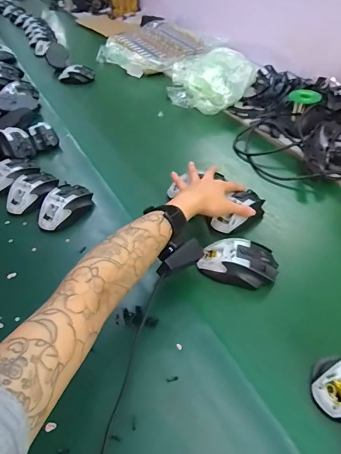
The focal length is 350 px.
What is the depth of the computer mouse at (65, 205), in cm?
64.7
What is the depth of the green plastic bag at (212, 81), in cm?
99.4
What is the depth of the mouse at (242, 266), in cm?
53.7
